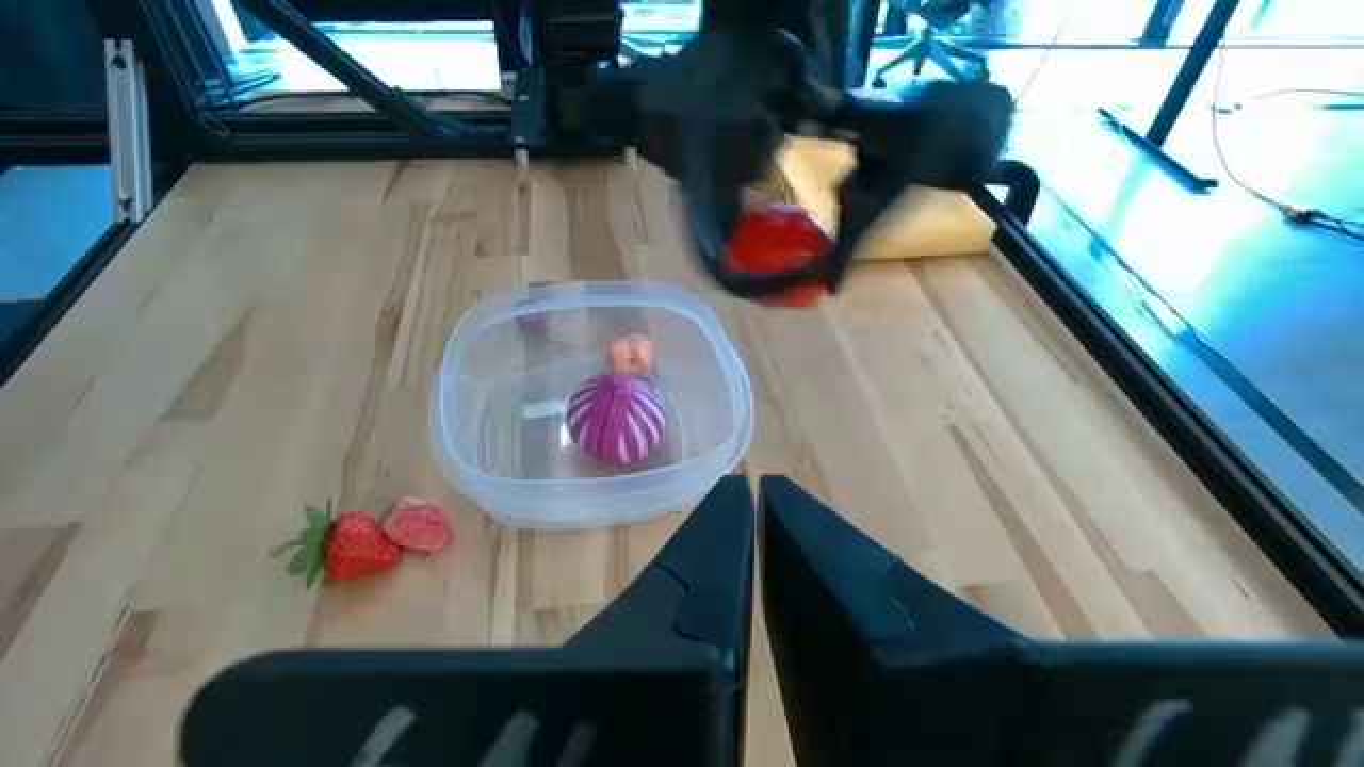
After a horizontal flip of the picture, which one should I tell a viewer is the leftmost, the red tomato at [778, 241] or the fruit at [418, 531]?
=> the red tomato
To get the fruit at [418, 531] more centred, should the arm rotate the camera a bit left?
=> yes
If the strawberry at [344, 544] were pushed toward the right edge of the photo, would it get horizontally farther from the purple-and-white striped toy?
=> no
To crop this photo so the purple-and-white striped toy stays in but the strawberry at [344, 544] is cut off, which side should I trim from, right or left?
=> left
